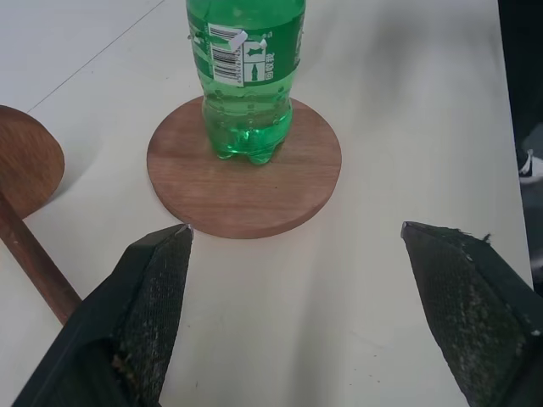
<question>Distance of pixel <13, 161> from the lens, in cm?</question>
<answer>18.1 centimeters</answer>
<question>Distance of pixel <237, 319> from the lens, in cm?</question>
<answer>18.4 centimeters</answer>
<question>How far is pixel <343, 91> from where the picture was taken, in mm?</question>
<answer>302 millimeters</answer>
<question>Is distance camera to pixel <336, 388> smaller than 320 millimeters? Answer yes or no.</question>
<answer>yes</answer>
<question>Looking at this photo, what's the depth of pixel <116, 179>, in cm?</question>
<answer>23.4 centimeters</answer>
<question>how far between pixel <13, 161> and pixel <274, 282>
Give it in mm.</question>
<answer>161 millimeters</answer>
